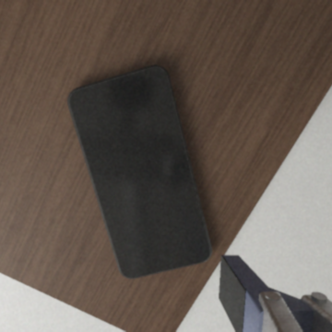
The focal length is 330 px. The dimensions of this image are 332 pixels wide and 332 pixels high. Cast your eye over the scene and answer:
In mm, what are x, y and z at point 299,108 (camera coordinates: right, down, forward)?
(88, -39, 238)

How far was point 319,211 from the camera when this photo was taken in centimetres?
25.9

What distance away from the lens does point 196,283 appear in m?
0.259

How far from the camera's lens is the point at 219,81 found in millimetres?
229

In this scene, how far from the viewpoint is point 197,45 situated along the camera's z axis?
22.2cm

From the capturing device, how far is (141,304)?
259mm

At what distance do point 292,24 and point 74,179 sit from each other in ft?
0.581

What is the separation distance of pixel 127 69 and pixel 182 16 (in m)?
0.048

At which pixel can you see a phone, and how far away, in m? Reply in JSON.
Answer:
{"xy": [141, 172], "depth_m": 0.228}

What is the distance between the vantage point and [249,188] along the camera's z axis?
247mm

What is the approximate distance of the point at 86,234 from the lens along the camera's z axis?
24.2 centimetres

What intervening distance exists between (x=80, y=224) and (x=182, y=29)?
0.153 meters

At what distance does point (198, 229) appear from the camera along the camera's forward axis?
24.1 centimetres

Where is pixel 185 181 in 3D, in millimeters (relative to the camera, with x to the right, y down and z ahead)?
(12, 11, 232)
